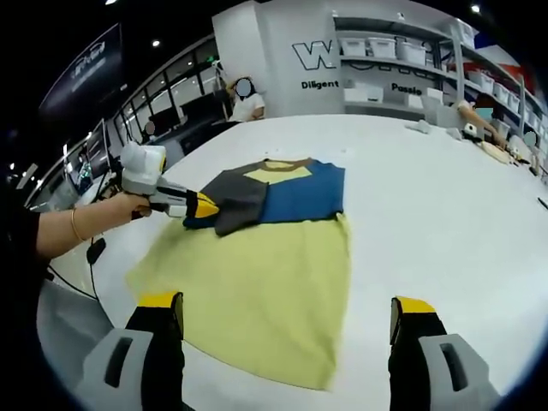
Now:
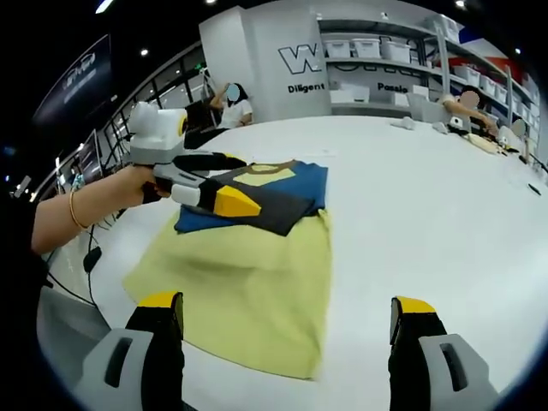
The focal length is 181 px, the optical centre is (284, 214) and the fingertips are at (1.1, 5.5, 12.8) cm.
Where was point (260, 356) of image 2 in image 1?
[271, 364]
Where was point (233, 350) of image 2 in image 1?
[242, 357]
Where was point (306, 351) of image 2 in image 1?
[319, 360]
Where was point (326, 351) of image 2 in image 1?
[341, 361]
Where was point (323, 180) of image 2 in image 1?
[340, 181]
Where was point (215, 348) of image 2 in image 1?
[222, 353]
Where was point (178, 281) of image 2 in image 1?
[184, 278]
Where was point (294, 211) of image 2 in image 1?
[311, 212]
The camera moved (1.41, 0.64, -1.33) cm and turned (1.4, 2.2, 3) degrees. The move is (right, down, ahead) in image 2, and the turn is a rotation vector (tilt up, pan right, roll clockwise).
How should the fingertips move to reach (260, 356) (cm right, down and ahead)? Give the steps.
Match in image 1: (271, 364)
Lens distortion: too large to triangulate
Depth ≈ 14.3 cm
Right of the camera ≈ -2.4 cm
Down from the camera ≈ 14.7 cm
Offset = (right, down, depth) - fingertips = (-2.4, 14.7, 14.3) - (1.1, 5.5, 12.8) = (-3.5, 9.2, 1.5) cm
If I closed now, would that point be between the fingertips? no
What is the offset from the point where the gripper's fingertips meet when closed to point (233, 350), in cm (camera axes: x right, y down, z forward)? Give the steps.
Match in image 1: (242, 357)
Lens distortion: too large to triangulate
Depth ≈ 15.0 cm
Right of the camera ≈ -5.5 cm
Down from the camera ≈ 14.8 cm
Offset = (right, down, depth) - fingertips = (-5.5, 14.8, 15.0) - (1.1, 5.5, 12.8) = (-6.6, 9.3, 2.2) cm
If I closed now, would that point be between the fingertips? no
